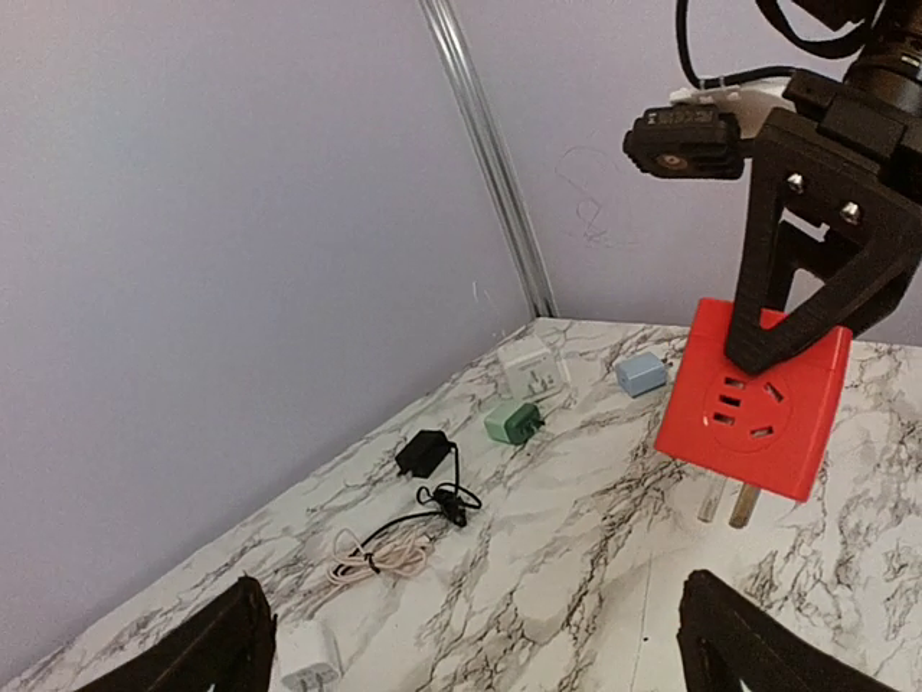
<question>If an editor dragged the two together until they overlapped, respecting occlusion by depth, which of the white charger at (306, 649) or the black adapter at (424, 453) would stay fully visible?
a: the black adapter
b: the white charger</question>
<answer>b</answer>
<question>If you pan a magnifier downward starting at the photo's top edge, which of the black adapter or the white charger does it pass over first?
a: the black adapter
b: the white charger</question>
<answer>a</answer>
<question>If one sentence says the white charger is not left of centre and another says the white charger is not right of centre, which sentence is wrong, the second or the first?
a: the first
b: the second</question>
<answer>a</answer>
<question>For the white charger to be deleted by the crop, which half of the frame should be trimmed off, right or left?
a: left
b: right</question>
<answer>a</answer>
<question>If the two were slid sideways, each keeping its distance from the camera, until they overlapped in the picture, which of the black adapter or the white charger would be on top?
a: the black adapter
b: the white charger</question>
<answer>b</answer>
